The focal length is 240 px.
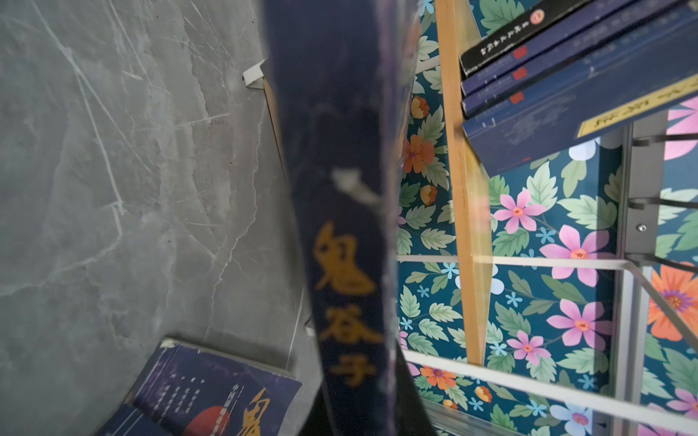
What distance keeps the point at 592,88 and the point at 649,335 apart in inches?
18.71

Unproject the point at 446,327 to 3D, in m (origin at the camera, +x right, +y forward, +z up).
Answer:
(0.185, 0.558, -0.249)

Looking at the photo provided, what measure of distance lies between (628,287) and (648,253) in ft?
0.191

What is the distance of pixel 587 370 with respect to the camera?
1.460ft

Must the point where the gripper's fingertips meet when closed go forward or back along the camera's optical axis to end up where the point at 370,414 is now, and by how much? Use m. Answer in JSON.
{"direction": "back", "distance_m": 0.044}

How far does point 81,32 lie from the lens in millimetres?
157

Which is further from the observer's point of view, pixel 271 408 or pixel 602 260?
pixel 602 260

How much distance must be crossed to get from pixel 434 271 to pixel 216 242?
0.433 m

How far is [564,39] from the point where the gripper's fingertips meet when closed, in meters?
0.180

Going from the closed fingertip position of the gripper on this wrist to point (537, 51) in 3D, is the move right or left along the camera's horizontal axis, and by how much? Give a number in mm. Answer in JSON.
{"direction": "right", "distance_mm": 98}

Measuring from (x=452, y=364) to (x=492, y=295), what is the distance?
32.6 centimetres

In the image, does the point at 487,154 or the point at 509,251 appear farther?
the point at 509,251

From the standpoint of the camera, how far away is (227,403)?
21.3 centimetres

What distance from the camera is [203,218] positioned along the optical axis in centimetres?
21.7

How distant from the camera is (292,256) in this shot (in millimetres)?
304

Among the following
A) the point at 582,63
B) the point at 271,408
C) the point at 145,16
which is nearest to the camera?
the point at 582,63

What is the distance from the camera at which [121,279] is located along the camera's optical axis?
0.170 meters

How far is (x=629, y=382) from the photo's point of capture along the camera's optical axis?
1.291 ft

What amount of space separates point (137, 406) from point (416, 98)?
0.505 m

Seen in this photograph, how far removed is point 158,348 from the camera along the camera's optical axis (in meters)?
0.179

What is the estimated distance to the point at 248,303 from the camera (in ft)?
0.827

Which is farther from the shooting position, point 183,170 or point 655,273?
point 655,273

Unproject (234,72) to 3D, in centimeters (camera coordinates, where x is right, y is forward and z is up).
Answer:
(-13.0, 24.6, 12.9)

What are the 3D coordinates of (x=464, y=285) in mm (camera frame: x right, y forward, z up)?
(81, 200, -57)

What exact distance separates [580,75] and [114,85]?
0.949 ft

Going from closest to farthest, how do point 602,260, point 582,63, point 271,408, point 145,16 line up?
1. point 582,63
2. point 145,16
3. point 271,408
4. point 602,260

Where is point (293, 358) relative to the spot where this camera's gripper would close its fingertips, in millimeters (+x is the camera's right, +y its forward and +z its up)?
(-86, 206, -120)
